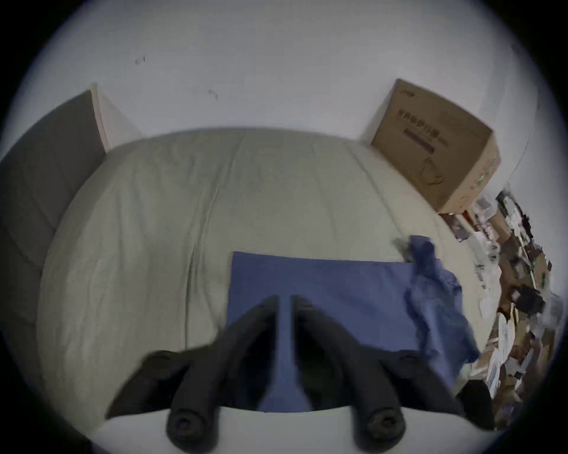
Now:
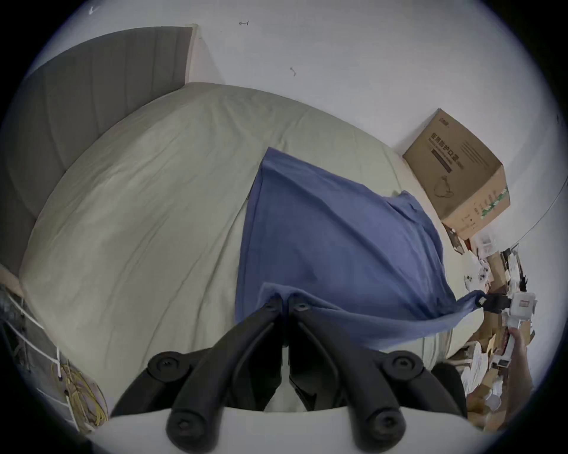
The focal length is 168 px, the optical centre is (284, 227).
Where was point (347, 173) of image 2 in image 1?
[314, 234]
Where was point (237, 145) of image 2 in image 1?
[150, 269]
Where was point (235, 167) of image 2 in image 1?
[157, 319]
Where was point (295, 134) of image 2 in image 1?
[226, 197]
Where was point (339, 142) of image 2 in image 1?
[292, 174]
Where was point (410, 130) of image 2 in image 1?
[372, 113]
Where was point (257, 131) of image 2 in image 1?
[172, 221]
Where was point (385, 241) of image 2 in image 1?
[386, 330]
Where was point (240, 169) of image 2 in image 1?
[163, 320]
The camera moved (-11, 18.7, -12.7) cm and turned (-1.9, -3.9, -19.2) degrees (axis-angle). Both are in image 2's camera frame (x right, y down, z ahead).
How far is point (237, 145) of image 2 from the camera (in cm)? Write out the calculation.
Same point in image 1: (150, 269)
Lens distortion: too large to triangulate
Depth ≈ 36.7 cm
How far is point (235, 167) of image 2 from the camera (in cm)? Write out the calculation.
Same point in image 1: (157, 319)
Lens distortion: too large to triangulate
Depth ≈ 32.3 cm
